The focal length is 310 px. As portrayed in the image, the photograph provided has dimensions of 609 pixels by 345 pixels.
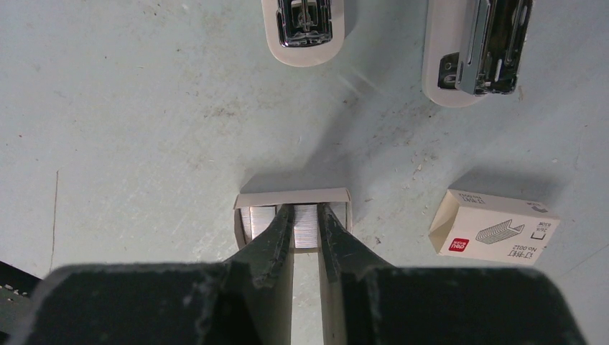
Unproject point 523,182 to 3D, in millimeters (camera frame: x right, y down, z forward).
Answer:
(112, 5, 159)

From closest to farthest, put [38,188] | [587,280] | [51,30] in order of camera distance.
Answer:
[51,30], [38,188], [587,280]

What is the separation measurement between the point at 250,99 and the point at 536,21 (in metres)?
0.12

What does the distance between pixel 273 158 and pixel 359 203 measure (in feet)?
0.17

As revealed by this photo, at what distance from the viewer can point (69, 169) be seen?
0.14 m

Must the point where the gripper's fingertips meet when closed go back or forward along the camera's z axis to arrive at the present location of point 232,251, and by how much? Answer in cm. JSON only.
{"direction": "forward", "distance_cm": 2.2}

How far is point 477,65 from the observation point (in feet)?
0.34

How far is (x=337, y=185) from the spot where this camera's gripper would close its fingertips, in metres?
0.02

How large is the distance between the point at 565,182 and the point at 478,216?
57 mm

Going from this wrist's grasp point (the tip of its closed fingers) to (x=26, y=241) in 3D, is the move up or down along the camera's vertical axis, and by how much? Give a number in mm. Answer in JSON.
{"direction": "down", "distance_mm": 18}

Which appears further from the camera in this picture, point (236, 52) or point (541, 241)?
point (541, 241)

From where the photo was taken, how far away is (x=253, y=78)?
5.12 inches

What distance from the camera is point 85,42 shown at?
0.397ft

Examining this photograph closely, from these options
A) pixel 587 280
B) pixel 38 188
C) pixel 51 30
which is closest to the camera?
pixel 51 30

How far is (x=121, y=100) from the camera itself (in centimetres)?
13.2

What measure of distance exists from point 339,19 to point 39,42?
0.386 feet

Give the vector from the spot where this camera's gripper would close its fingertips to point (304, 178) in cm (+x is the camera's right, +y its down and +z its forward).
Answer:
(0.0, -1.5, 0.3)

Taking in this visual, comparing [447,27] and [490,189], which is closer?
[447,27]

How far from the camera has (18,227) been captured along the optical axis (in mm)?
159

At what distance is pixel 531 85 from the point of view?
0.14 m

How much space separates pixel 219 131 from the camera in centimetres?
14.0

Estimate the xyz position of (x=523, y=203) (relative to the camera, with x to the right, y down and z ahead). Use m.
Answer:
(0.112, 0.016, 0.158)

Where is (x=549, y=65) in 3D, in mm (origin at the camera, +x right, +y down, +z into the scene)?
(105, -47, 133)

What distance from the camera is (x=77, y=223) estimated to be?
0.16m

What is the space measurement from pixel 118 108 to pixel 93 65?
0.061ft

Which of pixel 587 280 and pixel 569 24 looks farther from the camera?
pixel 587 280

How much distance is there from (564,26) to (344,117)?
97 mm
